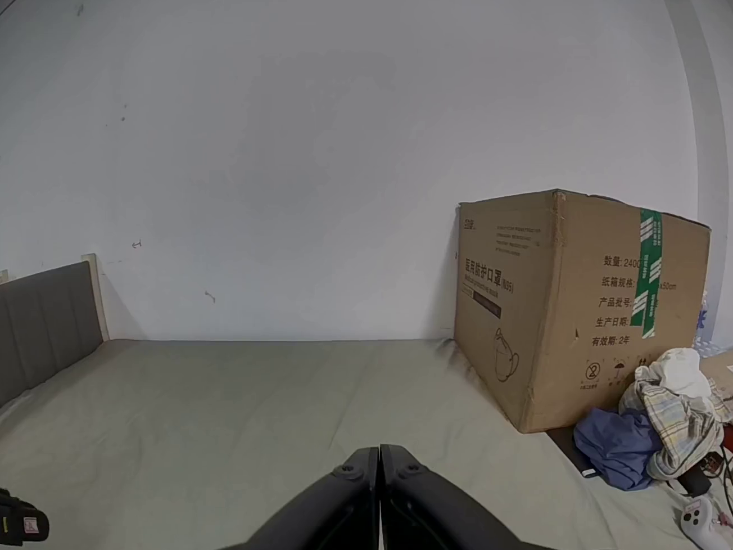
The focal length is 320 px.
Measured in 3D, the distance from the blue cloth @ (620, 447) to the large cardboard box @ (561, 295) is 31 cm.
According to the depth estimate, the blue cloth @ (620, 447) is 45 cm from the camera.
